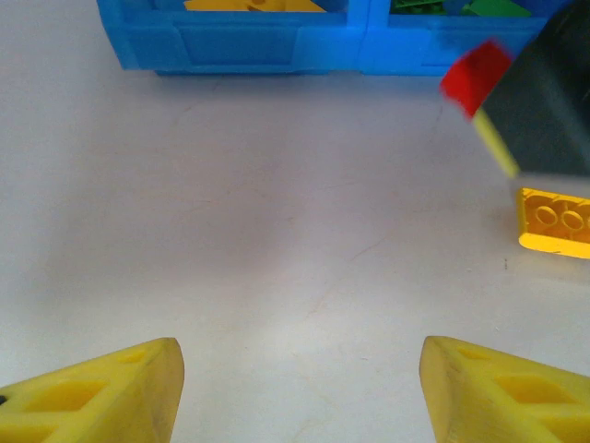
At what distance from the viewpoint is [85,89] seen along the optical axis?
0.25 m

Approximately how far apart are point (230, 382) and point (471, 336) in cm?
13.4

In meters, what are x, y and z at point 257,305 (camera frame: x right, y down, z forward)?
(-0.021, 0.047, 0.200)

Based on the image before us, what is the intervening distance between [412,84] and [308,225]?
0.14 meters

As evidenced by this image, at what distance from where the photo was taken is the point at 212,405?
0.18m

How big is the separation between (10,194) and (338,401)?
22.4cm

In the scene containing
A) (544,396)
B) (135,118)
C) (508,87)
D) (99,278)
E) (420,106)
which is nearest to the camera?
(544,396)

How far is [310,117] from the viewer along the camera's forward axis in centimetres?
25.5

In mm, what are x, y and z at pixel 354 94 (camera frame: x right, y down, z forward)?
(43, -93, 267)

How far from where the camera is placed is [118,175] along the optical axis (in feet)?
0.74

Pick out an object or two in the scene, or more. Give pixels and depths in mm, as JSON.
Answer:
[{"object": "held red lego", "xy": [474, 76], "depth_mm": 189}]

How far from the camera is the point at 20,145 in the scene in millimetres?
230

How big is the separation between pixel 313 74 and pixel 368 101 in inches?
1.80

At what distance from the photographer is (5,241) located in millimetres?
205

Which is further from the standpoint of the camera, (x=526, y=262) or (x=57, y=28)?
(x=57, y=28)

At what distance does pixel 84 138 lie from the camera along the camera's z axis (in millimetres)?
235

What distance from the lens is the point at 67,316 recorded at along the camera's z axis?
0.19m

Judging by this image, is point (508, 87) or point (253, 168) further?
point (253, 168)
